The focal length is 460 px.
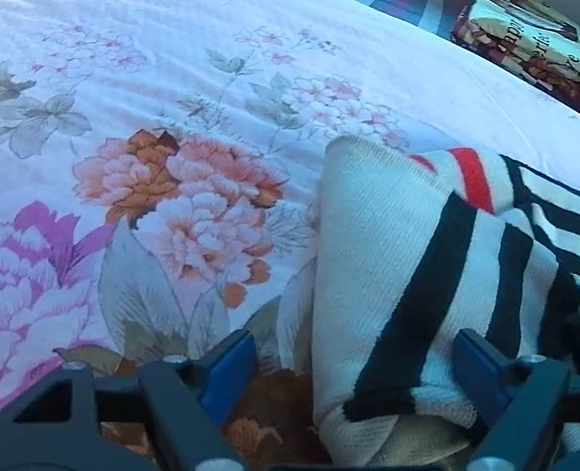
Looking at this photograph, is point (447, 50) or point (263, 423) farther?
point (447, 50)

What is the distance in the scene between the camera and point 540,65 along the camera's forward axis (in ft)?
3.411

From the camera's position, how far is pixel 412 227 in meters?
0.187

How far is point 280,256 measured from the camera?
213 mm

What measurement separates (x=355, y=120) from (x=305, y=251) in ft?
0.409

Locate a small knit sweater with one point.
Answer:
(399, 255)

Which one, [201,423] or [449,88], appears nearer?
[201,423]

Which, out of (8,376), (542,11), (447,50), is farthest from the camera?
(542,11)

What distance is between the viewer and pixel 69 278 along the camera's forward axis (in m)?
0.177

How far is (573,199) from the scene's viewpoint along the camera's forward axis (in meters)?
0.290

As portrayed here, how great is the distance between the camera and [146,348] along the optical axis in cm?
16.8

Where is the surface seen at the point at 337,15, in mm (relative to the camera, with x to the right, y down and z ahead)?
(41, -214, 413)

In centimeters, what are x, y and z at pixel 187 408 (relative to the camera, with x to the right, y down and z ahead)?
(-2.0, 3.2, 8.2)

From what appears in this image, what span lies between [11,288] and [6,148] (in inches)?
3.46

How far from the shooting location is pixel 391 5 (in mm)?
1252

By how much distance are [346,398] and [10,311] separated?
0.439 ft

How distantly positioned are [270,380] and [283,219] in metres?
0.085

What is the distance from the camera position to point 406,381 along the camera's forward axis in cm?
14.2

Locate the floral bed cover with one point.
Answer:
(121, 56)

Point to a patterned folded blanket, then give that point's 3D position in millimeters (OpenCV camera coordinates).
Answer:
(535,39), at (642, -534, 1031)
